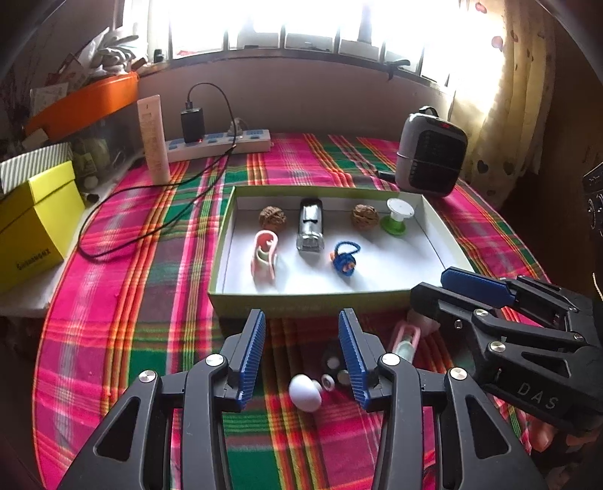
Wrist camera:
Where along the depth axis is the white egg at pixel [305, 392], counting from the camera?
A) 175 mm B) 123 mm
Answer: B) 123 mm
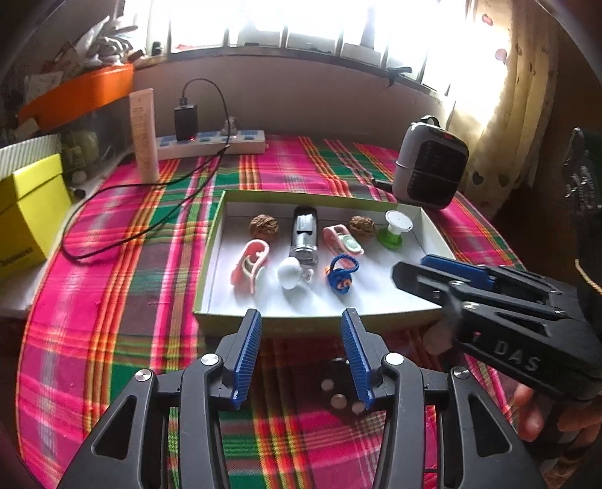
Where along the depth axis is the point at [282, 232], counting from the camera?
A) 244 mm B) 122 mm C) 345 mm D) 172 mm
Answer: A) 244 mm
